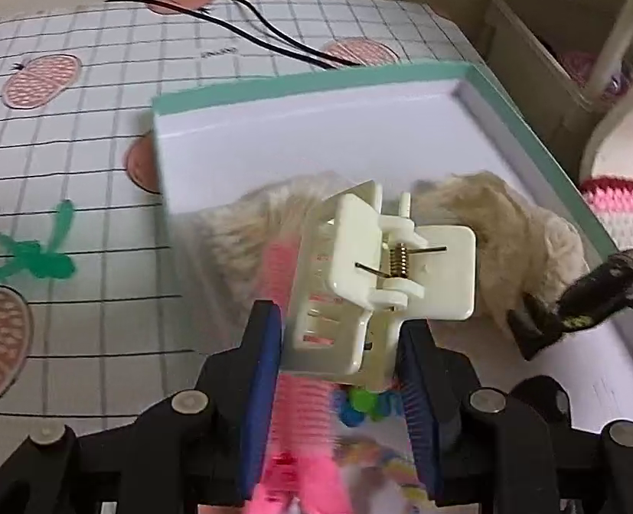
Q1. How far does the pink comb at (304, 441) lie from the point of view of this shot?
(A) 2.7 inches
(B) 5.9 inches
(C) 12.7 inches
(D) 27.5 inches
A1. (B)

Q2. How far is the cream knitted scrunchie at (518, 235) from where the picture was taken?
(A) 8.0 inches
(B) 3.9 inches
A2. (A)

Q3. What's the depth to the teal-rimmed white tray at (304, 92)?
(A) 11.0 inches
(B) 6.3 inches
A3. (A)

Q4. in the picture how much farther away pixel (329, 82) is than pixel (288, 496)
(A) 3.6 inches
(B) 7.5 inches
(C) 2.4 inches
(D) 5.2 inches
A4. (D)

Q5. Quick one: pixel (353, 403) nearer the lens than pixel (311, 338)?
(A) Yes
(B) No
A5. (B)

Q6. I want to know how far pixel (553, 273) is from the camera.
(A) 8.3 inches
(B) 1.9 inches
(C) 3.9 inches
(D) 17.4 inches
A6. (A)

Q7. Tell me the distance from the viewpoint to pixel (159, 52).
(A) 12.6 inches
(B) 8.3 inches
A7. (A)

